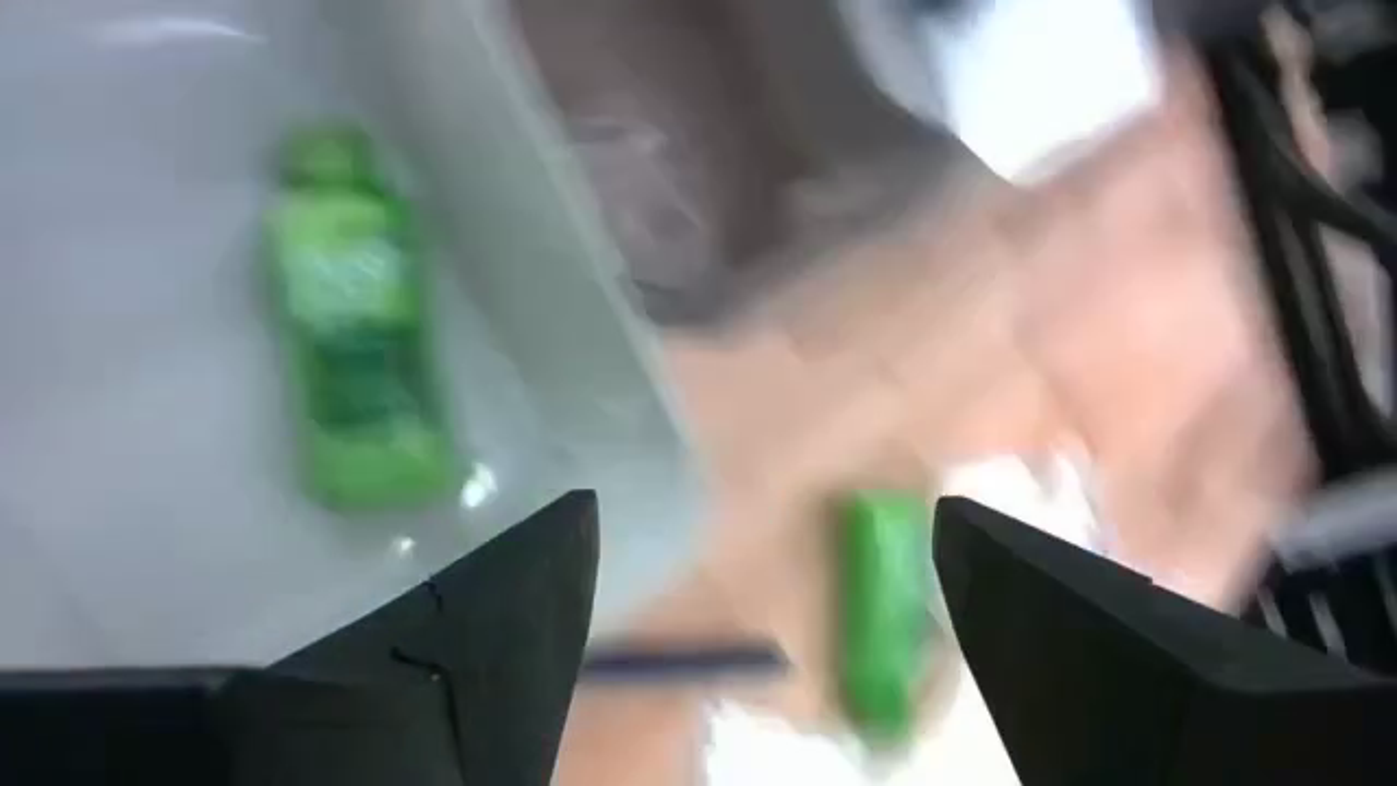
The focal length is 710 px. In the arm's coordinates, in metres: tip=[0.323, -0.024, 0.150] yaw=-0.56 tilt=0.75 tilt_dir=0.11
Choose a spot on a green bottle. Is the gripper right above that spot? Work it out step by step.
Green bottle: at (350, 328)
Where the gripper would land: (475, 492)
Offset right in the image ≈ -0.041 m
Offset up in the image ≈ 0.045 m
Image right, in the arm's axes = (cos(yaw), sin(yaw)) = (cos(-0.56), sin(-0.56)) = (0.847, -0.531)
Image up, in the arm's axes = (-sin(yaw), cos(yaw)) = (0.531, 0.847)
Move = offset right × image right + offset up × image up = -0.041 × (0.847, -0.531) + 0.045 × (0.531, 0.847) = (-0.011, 0.060) m
Target = tip + move = (0.323, -0.024) + (-0.011, 0.060) = (0.312, 0.036) m
Length of the move = √((-0.011)² + 0.060²) = 0.061 m
Lined up (within 0.02 m)? 0.061 ≥ 0.02, so no
